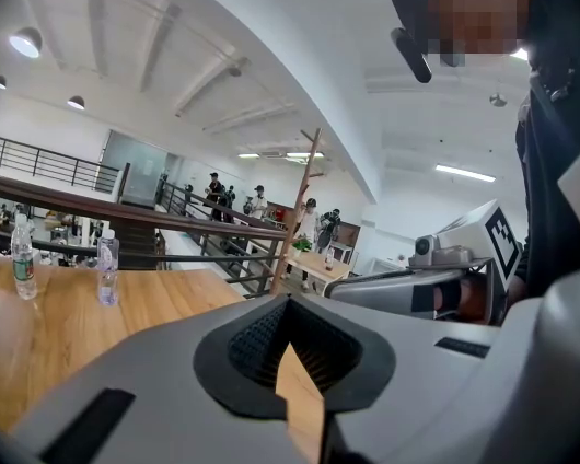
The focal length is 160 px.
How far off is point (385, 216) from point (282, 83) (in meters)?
3.780

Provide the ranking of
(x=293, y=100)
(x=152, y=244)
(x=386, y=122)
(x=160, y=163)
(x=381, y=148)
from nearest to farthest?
1. (x=293, y=100)
2. (x=386, y=122)
3. (x=381, y=148)
4. (x=152, y=244)
5. (x=160, y=163)

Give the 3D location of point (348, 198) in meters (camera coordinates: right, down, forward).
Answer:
(1.579, -0.880, 4.223)

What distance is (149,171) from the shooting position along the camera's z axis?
13.802 feet

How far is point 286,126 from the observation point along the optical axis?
11.453 feet

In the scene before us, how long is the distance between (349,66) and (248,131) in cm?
357.9

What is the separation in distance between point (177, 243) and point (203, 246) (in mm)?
772

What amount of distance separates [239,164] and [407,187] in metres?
5.065

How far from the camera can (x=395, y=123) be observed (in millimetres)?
2231

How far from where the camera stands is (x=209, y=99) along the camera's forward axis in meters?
3.018

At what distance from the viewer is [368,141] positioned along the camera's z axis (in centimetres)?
225.0

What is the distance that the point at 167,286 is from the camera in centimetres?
55.3

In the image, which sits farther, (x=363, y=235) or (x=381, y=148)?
(x=363, y=235)

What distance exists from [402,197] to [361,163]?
7.230ft

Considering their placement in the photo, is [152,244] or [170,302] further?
[152,244]

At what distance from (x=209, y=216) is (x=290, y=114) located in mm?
2649

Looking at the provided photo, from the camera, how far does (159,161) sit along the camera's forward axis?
14.260 feet

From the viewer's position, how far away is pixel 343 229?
4.342 meters

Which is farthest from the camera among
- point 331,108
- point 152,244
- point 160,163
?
point 160,163

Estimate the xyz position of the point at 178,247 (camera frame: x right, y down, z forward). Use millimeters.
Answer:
(-1896, 308, 2525)

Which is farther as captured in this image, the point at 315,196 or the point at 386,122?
the point at 315,196

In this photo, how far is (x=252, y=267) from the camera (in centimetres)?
220.4

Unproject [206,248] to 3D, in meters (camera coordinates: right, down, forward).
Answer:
(-1.258, 0.274, 2.339)
